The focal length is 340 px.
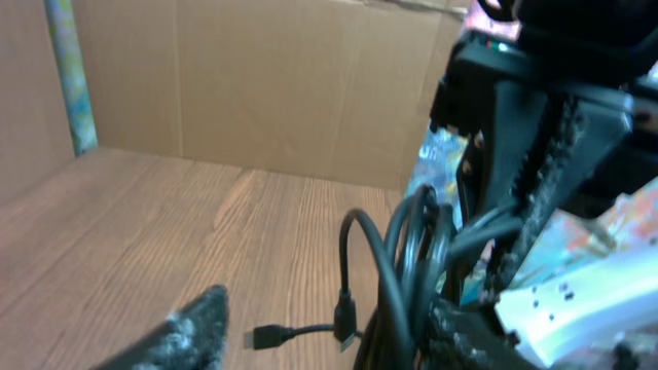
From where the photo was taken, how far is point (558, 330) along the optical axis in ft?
0.986

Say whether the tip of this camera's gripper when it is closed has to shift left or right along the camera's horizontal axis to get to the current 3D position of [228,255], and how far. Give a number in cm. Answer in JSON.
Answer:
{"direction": "left", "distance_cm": 17.9}

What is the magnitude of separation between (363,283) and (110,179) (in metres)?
0.587

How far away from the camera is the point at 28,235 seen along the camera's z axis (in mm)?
553

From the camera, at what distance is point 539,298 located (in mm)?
326

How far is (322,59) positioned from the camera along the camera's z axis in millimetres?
729

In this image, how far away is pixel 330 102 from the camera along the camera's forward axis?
0.778 metres

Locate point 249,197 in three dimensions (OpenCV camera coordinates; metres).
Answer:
(-0.182, 0.028, 0.755)

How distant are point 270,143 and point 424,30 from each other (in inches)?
16.93

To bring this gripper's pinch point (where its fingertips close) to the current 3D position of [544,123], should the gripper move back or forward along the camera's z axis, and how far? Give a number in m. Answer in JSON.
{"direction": "forward", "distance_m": 0.043}

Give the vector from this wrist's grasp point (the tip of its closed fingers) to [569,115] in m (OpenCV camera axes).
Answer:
(0.098, -0.062, 0.039)

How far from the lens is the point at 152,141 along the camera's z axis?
0.832 metres

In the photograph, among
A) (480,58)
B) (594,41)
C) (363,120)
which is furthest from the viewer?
(363,120)

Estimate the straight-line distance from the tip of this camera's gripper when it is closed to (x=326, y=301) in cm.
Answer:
47.4

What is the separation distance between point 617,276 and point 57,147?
37.82 inches

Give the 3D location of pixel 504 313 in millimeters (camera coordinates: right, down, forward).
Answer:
(176, 130, 334)

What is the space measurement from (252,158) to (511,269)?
77.5cm

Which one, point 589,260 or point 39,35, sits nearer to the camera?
point 39,35

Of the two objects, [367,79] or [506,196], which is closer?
[506,196]

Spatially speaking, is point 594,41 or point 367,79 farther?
point 367,79

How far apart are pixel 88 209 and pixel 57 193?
8.7cm

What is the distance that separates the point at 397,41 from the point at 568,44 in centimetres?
63.0

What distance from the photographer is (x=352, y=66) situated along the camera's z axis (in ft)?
2.417

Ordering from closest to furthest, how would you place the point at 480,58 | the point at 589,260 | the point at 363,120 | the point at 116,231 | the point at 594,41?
1. the point at 594,41
2. the point at 480,58
3. the point at 116,231
4. the point at 363,120
5. the point at 589,260

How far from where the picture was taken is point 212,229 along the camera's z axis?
0.643m

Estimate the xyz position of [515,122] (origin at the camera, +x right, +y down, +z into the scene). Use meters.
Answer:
(0.077, -0.026, 0.138)

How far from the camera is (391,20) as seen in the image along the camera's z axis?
0.690m
